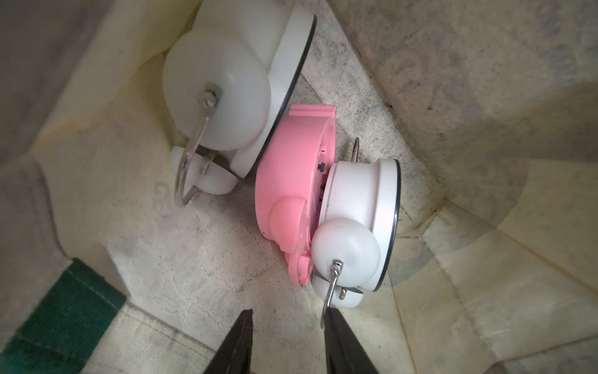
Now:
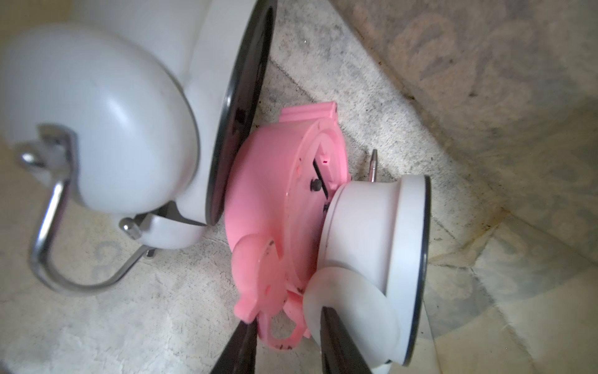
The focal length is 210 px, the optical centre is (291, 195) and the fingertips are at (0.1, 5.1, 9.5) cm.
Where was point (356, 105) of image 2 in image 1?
[350, 106]
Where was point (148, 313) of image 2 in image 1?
[190, 240]
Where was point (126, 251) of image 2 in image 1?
[172, 193]
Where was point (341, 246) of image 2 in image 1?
[340, 204]
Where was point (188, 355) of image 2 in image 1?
[217, 277]
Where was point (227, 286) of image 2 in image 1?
[245, 231]
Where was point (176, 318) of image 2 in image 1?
[208, 248]
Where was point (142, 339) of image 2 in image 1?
[186, 259]
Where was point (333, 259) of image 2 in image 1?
[335, 214]
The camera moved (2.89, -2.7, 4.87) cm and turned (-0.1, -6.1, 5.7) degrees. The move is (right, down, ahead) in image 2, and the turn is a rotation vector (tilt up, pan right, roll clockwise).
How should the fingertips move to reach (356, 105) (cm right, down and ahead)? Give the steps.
Same point in image 1: (350, 106)
Lens distortion: small
Corrected for the turn = (350, 106) rotated by (0.1, 6.1, -5.7) degrees = (365, 96)
Disparity in x = 365 − 356 = 9 px, too small to triangulate
Depth by eye ≈ 17.0 cm
Right of the camera ≈ 5.3 cm
Down from the camera ≈ -6.8 cm
Offset = (right, down, depth) − fingertips = (5.3, -6.8, 17.0) − (0.1, 5.1, 9.5) = (5.2, -11.9, 7.5) cm
Would the fingertips close on that exact spot? no
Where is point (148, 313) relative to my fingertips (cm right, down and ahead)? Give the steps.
Same point in image 1: (190, 240)
Lens distortion: small
Corrected for the turn = (190, 240) rotated by (0.1, 6.1, -5.7) degrees = (221, 246)
Disparity in x = 221 − 148 = 73 px
Pixels from centre = 221 − 291 = -70 px
Depth = (focal length × move right − pixels from centre × move ahead) / disparity = (210 × 2.89 − (-70) × 4.87) / 73 = (606.9 − (-340.9)) / 73 = 947.8 / 73 = 13.0 cm
Right of the camera ≈ -8.9 cm
Down from the camera ≈ 6.8 cm
Offset = (right, down, depth) − fingertips = (-8.9, 6.8, 13.0) − (0.1, 5.1, 9.5) = (-9.0, 1.7, 3.5) cm
Would the fingertips close on that exact spot? no
